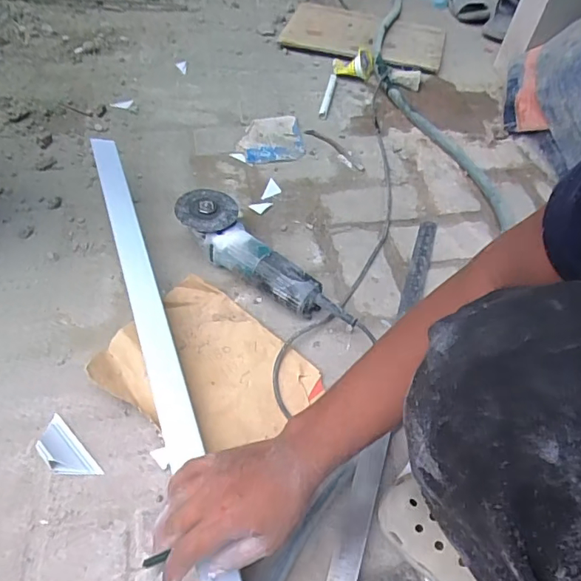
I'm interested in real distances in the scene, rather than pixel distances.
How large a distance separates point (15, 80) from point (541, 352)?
4.159ft

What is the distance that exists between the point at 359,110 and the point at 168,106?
0.417m

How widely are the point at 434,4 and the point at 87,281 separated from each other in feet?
4.217

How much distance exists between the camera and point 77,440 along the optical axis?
635mm

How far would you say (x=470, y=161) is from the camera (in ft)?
3.387

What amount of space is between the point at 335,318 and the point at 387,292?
122mm

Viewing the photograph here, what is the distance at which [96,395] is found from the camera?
26.33 inches

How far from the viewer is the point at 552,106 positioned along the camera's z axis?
0.990 meters

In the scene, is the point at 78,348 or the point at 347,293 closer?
the point at 78,348

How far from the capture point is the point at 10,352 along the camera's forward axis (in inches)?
28.45

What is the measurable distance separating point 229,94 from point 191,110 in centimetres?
11.1

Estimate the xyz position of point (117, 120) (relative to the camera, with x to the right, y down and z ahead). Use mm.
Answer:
(-359, -351, 1057)

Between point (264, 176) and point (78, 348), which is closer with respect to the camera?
point (78, 348)

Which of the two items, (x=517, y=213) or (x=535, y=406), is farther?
(x=517, y=213)

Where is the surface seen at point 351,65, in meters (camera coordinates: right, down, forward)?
(0.142, -0.523, 1.187)

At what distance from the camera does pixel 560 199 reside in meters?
0.349

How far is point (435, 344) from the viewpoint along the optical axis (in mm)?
270

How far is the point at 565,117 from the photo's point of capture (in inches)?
37.96

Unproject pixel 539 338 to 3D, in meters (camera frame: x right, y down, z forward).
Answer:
(0.105, 0.020, 0.216)

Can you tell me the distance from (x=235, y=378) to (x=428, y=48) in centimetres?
106.3

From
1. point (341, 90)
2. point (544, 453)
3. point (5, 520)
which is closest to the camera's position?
point (544, 453)

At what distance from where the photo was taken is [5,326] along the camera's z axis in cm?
74.9

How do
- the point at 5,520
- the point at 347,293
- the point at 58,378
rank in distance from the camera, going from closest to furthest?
the point at 5,520 → the point at 58,378 → the point at 347,293
